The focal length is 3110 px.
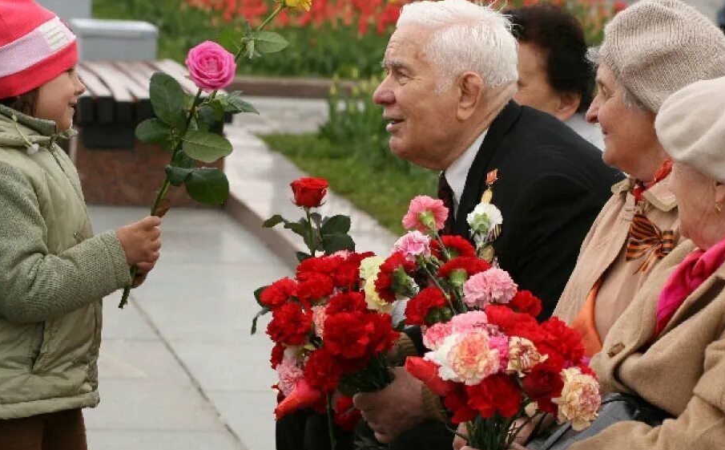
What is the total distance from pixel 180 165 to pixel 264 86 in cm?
1550

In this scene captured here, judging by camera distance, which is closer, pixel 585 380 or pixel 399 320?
pixel 585 380

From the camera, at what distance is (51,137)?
6704mm

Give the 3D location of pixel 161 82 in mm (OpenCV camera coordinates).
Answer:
(-450, -319, 6968)

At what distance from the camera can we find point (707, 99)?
215 inches

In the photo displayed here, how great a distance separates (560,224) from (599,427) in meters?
1.72

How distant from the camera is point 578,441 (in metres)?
5.57

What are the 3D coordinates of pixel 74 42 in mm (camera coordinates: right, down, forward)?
(-635, -401, 6877)

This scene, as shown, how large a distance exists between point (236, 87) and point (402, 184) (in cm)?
558

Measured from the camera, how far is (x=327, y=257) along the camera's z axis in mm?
6741

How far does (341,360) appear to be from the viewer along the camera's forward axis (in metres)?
6.38

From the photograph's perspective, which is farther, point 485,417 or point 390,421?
point 390,421

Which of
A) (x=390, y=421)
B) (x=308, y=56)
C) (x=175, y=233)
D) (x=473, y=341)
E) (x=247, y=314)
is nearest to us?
(x=473, y=341)

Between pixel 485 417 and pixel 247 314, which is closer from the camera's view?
pixel 485 417

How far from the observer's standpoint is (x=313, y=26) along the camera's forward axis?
23.3 m

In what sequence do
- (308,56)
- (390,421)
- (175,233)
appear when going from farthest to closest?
1. (308,56)
2. (175,233)
3. (390,421)

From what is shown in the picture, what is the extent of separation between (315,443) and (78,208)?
2.92 feet

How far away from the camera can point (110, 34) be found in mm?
19112

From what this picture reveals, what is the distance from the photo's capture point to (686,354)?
5387 millimetres

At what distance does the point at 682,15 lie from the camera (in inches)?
265

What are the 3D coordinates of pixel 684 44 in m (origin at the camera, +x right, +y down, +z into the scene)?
(0.69, -0.38, 6.63)

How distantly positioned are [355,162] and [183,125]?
34.8 ft

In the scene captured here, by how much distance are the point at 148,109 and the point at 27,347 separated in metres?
9.64
